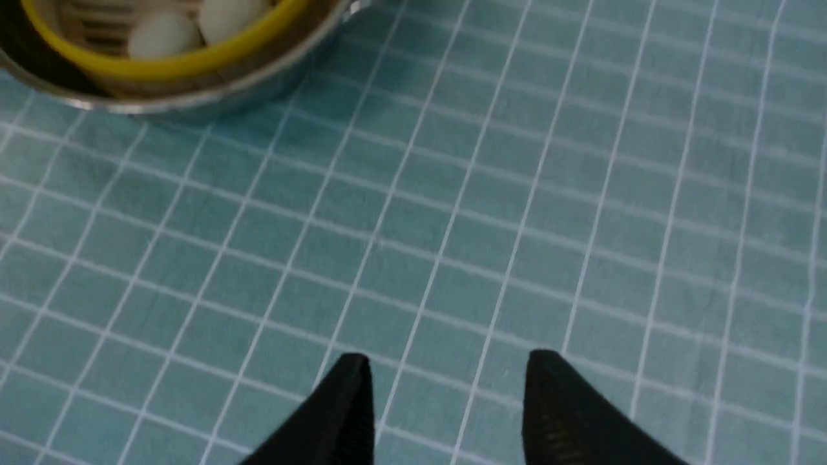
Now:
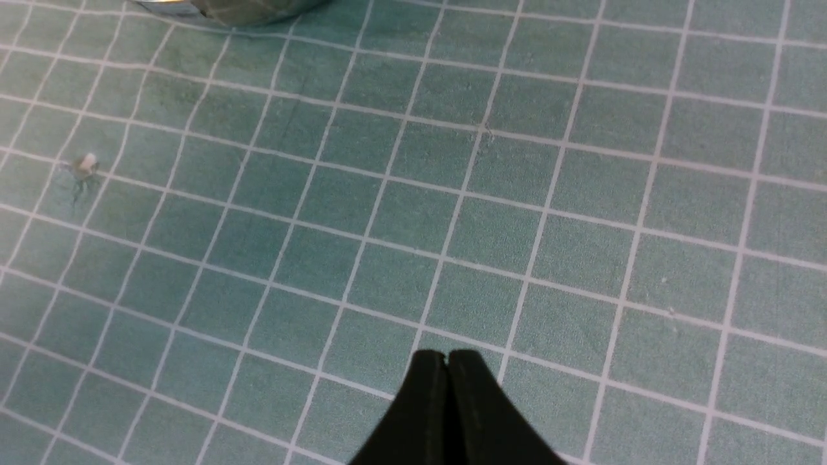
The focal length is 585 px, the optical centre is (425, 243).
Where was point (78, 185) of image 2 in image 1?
out of view
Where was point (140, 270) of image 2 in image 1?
[39, 336]
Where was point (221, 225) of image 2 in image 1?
[127, 298]
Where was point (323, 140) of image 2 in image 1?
[231, 230]
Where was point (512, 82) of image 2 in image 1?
[400, 203]
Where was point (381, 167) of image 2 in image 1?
[283, 260]
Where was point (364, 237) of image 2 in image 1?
[263, 320]
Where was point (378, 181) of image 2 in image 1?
[280, 272]
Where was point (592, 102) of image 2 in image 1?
[459, 227]
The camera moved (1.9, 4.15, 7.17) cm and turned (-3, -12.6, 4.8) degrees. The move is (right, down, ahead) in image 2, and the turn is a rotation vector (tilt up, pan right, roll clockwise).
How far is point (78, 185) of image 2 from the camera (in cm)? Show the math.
In image 1: out of view, so can't triangulate
Estimated depth ~ 40.8 cm
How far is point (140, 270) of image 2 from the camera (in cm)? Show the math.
In image 1: (39, 336)
Lens distortion: small
With the camera's turn undone = (39, 336) rotated by (3, 12.6, -4.8) degrees = (211, 320)
Shift in x = 211 - 140 = 71 px
Pixels from centre = 211 - 425 = -214 px
Depth = (focal length * move right - pixels from centre * move ahead) / shift = (585 * 1.9 - (-214) * 7.17) / 71 = (1111.5 - (-1534.38)) / 71 = 2645.88 / 71 = 37.3 cm
